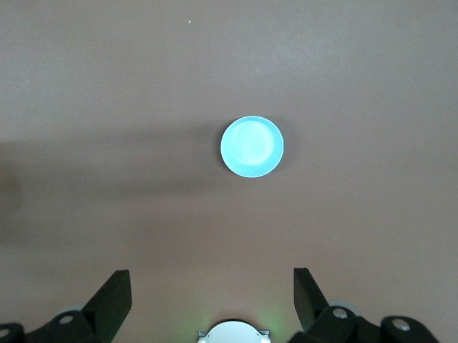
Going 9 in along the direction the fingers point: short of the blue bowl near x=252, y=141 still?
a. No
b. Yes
b. Yes
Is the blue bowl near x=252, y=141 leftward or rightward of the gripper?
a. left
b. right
b. right
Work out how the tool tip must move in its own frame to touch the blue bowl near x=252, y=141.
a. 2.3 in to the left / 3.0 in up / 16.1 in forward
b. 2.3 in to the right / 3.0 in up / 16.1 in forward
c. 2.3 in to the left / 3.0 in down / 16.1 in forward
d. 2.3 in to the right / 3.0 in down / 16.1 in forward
b. 2.3 in to the right / 3.0 in up / 16.1 in forward
